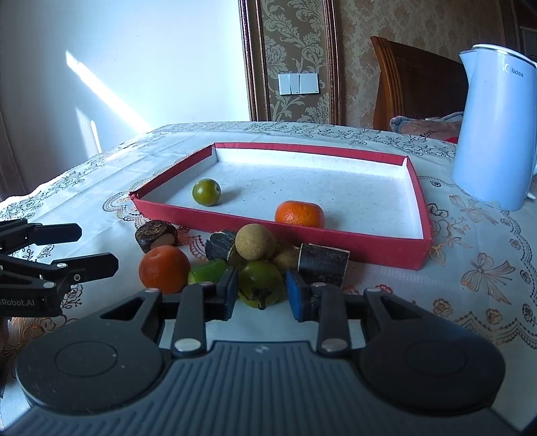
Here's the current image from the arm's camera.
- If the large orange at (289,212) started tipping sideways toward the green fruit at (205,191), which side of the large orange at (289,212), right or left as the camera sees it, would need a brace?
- left
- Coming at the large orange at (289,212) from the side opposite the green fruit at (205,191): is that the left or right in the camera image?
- right
